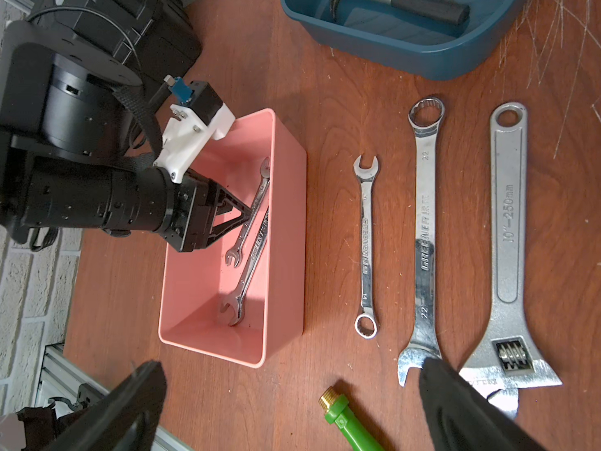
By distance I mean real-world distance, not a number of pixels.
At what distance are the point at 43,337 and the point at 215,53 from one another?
75.4 centimetres

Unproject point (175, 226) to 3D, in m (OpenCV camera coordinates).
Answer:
(-0.121, 0.001, 0.267)

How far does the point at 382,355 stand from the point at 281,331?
10.1 cm

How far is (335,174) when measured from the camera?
0.324 metres

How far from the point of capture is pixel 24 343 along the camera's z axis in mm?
652

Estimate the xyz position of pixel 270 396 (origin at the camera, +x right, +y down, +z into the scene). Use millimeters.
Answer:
(-36, 190, 332)

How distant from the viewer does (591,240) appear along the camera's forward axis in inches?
8.22

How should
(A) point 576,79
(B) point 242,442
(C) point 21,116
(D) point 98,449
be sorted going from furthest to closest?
(B) point 242,442, (A) point 576,79, (C) point 21,116, (D) point 98,449

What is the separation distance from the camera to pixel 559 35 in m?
0.233

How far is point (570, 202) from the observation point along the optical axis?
217 millimetres

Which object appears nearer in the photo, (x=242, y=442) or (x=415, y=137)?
(x=415, y=137)

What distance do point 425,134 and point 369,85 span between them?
0.092 meters

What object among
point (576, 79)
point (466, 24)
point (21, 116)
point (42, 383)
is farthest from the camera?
point (42, 383)

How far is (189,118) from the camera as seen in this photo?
0.263 metres

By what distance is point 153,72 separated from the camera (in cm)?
48.4

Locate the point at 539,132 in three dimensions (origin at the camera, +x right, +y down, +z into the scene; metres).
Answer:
(0.200, -0.072, 0.232)

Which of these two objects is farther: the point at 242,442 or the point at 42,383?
the point at 42,383

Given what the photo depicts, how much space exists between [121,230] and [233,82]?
11.96 inches

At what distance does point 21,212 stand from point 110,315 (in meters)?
0.449

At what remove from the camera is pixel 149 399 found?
0.272ft

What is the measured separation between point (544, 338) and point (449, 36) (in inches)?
10.58

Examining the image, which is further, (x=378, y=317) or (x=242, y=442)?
(x=242, y=442)

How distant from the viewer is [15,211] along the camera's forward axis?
179 mm
